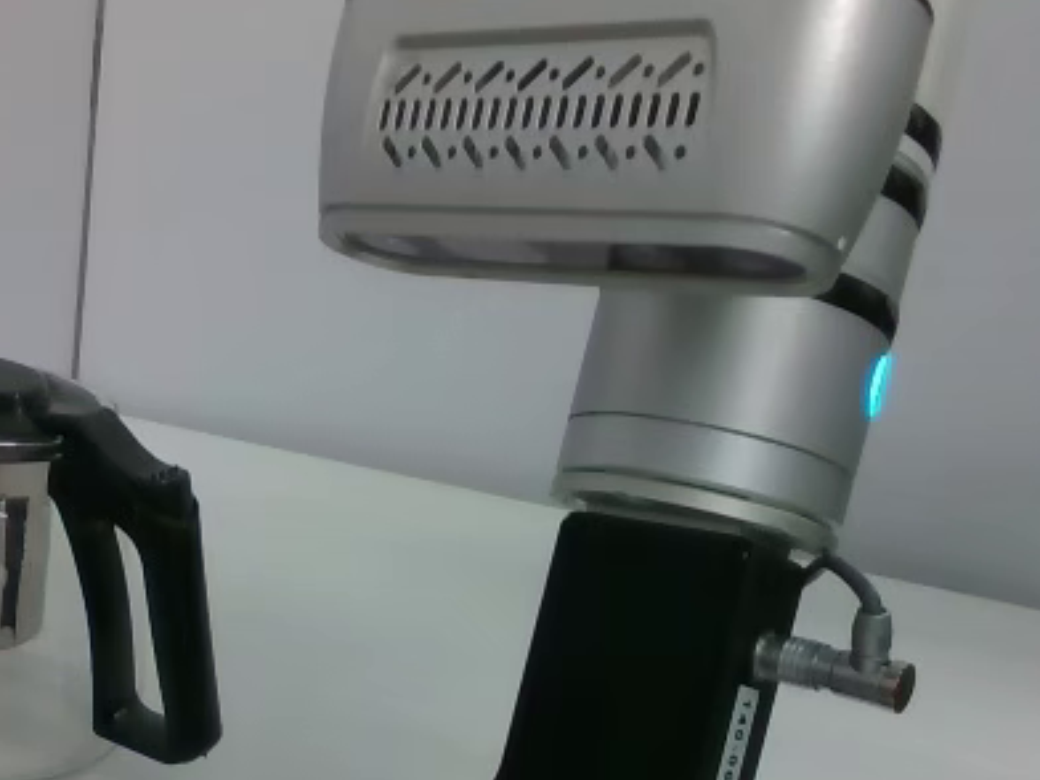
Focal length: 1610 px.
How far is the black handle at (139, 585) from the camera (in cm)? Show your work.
Real span ≈ 11.1 cm
Opposite edges: (107, 410), (173, 762)
Apparent span = sqrt((173 - 107)^2 + (762 - 410)^2) = 358 px
Depth = focal length * real span / apparent span = 1610 * 11.1 / 358 = 49.9 cm
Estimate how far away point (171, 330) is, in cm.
91.2
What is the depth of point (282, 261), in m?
0.884
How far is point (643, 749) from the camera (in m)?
0.290
